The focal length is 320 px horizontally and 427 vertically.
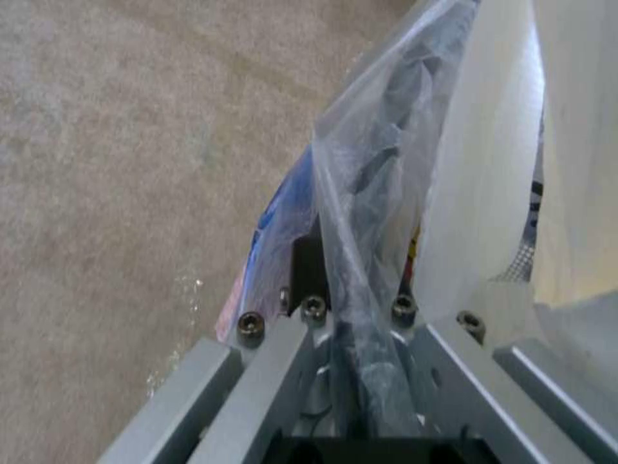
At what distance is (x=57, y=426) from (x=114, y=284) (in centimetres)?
14.0

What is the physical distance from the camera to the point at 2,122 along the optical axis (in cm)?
46.6

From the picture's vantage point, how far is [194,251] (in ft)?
1.63

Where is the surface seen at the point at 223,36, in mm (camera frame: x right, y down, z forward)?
(-193, -330, 704)

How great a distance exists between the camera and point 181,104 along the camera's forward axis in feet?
1.95

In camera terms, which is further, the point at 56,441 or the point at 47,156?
the point at 47,156

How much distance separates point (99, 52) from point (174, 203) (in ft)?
0.90

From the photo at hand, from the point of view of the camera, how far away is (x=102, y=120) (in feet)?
1.72

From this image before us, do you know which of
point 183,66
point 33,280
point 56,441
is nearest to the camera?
point 56,441

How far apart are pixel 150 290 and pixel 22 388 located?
15.9 centimetres

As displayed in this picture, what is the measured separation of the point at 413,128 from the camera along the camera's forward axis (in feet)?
0.44

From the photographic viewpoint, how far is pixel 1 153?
17.76 inches

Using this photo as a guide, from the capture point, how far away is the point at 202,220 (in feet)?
1.72

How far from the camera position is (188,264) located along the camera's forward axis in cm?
48.7

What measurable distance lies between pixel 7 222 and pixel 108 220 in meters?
0.12

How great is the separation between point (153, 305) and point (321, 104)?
49.0cm

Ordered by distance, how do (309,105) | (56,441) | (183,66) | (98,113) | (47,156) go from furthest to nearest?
(309,105)
(183,66)
(98,113)
(47,156)
(56,441)

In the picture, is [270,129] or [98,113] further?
[270,129]

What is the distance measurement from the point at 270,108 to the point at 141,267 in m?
0.36

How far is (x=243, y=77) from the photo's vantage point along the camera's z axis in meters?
0.68

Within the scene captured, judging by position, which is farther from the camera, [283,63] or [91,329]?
[283,63]

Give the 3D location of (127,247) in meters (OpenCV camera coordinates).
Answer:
(-0.270, 0.017, 0.465)

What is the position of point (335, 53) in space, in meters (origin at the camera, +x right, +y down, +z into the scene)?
(0.070, -0.354, 0.830)
